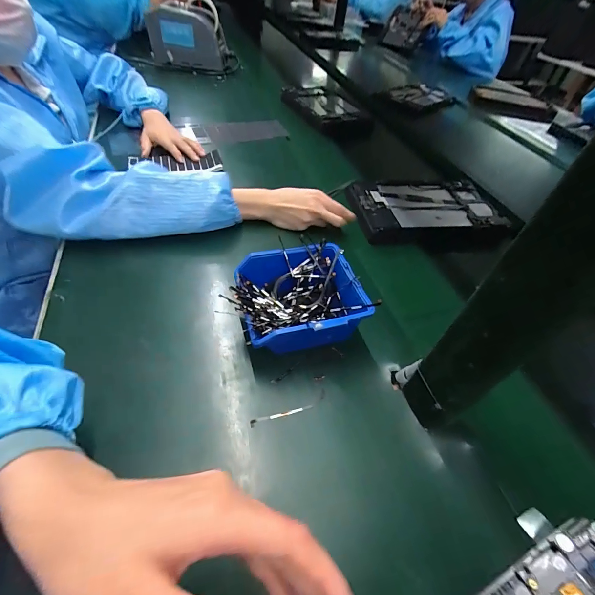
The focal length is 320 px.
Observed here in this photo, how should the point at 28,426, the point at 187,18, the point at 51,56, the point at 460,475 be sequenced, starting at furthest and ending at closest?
the point at 187,18
the point at 51,56
the point at 460,475
the point at 28,426

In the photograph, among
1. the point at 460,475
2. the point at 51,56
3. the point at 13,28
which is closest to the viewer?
the point at 460,475

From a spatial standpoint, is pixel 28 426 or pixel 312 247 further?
pixel 312 247

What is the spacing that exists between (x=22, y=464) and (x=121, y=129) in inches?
27.96

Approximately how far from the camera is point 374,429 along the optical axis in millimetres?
307

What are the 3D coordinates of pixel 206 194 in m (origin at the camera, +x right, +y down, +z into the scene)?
(-0.122, -0.138, 0.434)

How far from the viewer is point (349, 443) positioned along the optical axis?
0.30 meters

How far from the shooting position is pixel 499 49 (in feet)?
4.20

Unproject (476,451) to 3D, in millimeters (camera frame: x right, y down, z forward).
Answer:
(161, 139, 291)

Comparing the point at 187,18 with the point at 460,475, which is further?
the point at 187,18

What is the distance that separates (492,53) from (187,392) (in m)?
1.68

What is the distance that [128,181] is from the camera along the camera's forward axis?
414mm

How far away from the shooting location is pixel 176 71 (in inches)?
37.93

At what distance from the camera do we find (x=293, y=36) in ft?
5.82

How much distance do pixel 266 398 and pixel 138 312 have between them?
19.4 centimetres

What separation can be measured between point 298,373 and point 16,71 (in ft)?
2.22

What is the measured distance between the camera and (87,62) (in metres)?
0.67

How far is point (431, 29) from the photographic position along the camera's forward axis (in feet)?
4.60

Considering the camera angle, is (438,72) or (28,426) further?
(438,72)

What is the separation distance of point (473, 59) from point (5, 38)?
149.6 cm

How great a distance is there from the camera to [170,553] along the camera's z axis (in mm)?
129

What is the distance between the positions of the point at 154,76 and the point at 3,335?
1.01m

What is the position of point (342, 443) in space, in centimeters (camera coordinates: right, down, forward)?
(4.1, 13.5, 29.9)
